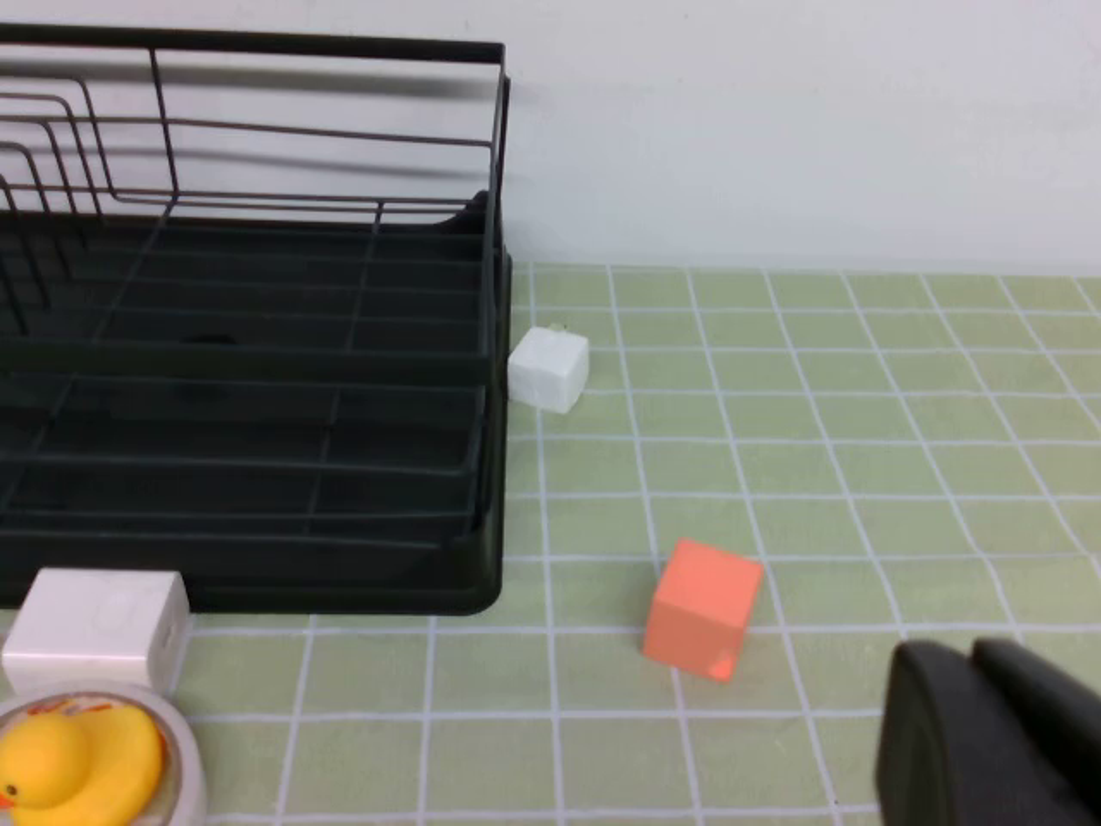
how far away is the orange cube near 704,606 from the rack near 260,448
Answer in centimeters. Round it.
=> Approximately 21 cm
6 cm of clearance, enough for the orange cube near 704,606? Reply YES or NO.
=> YES
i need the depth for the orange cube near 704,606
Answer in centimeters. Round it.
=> Approximately 39 cm
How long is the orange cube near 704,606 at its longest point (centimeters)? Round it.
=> Approximately 5 cm
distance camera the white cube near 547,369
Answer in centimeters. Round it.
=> Approximately 51 cm
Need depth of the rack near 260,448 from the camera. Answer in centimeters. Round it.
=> Approximately 46 cm
